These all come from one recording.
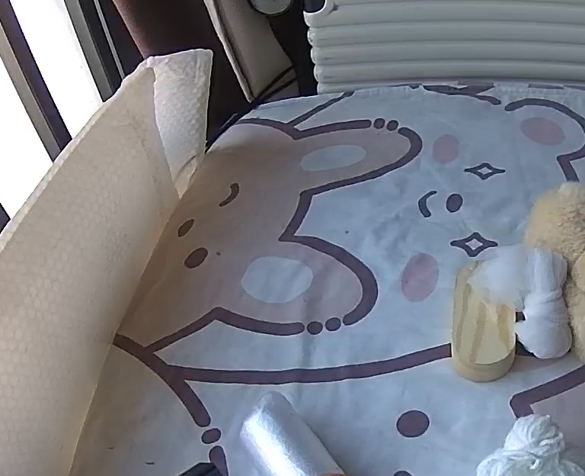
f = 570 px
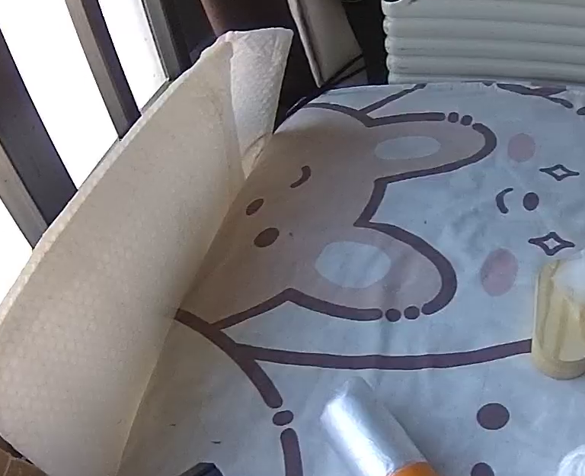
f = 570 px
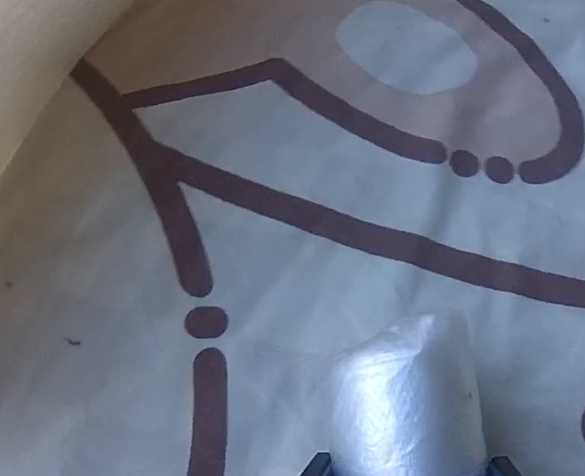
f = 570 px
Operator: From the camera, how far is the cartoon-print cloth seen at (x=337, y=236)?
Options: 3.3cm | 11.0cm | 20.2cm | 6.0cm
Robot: 20.2cm
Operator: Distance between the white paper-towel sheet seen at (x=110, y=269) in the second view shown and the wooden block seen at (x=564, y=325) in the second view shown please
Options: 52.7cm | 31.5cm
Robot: 31.5cm
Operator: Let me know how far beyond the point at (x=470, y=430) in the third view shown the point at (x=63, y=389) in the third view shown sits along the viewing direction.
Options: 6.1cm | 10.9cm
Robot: 6.1cm
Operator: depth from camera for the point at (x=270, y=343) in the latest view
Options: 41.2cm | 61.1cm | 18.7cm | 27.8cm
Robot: 18.7cm
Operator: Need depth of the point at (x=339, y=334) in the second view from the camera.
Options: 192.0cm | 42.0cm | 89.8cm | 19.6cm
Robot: 42.0cm
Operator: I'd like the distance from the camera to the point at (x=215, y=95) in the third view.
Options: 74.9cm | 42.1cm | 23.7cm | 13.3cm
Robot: 23.7cm
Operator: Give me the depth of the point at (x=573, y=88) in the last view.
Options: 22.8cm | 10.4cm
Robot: 22.8cm
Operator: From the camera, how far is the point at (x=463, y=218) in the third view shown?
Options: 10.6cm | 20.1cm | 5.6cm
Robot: 20.1cm
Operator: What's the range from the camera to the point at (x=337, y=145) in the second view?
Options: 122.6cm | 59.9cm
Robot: 59.9cm
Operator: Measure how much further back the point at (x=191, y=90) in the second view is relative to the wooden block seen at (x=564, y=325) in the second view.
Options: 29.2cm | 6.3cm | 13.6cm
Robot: 13.6cm
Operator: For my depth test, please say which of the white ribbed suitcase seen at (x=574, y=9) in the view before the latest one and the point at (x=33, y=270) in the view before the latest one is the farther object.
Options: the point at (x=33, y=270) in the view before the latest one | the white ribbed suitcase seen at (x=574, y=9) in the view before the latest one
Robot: the white ribbed suitcase seen at (x=574, y=9) in the view before the latest one
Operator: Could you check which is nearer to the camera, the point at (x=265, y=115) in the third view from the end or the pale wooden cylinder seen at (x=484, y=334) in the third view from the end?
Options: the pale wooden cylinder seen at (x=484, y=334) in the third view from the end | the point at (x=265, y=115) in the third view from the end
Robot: the pale wooden cylinder seen at (x=484, y=334) in the third view from the end
